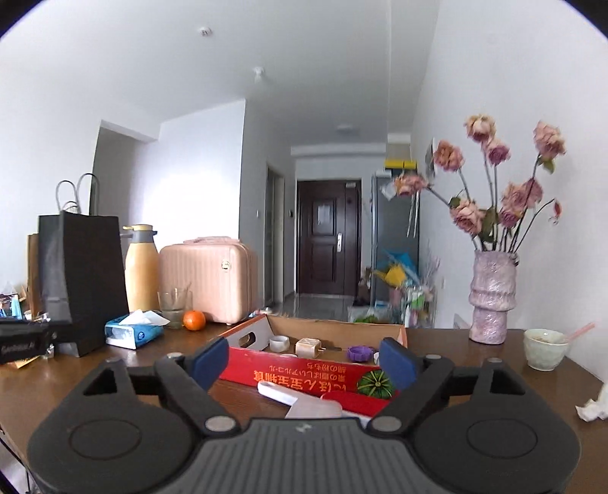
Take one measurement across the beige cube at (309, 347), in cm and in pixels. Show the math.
True size: about 4.9 cm
Endpoints: (295, 346), (318, 349)
Apparent size = sqrt((318 - 295)^2 + (349 - 346)^2) = 23 px
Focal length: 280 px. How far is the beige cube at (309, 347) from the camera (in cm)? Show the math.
Depth = focal length * true size / apparent size = 280 * 4.9 / 23 = 59.7 cm
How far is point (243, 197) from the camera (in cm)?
309.7
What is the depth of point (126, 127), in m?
2.589
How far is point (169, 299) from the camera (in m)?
0.743
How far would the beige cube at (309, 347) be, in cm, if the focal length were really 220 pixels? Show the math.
Depth = focal length * true size / apparent size = 220 * 4.9 / 23 = 46.9 cm
